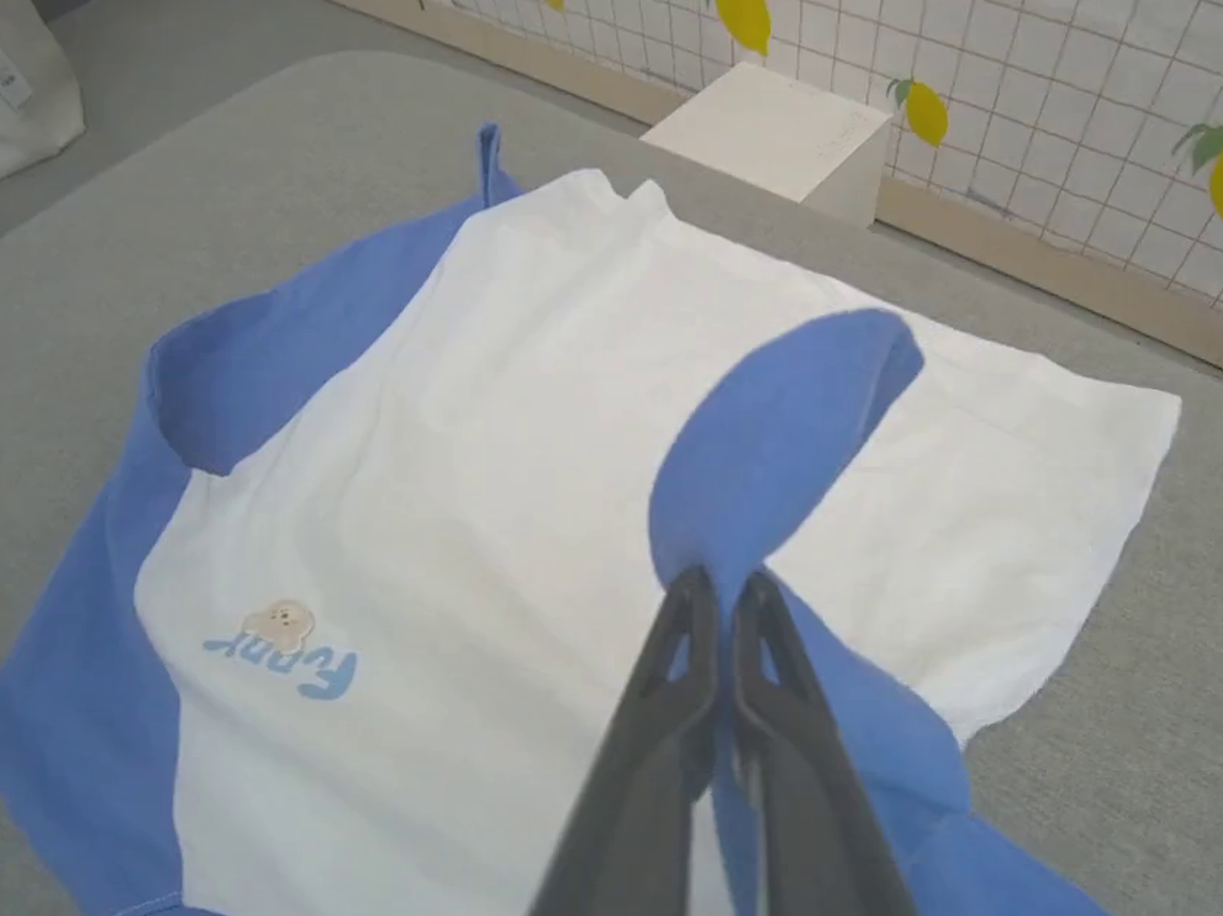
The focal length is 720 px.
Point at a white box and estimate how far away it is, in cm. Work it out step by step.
Position in the image: (777, 133)
Opposite edges: (688, 100), (881, 171)
Size in pixels = √((881 − 688)² + (171 − 100)²) = 206 px
True size ≈ 25.4 cm
Distance = focal length × true size / size in pixels = 720 × 25.4 / 206 = 88.8 cm
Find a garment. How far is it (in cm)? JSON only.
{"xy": [304, 697], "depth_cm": 27.1}
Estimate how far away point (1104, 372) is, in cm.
35.4
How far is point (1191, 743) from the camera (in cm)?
24.7
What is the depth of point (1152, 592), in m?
0.279
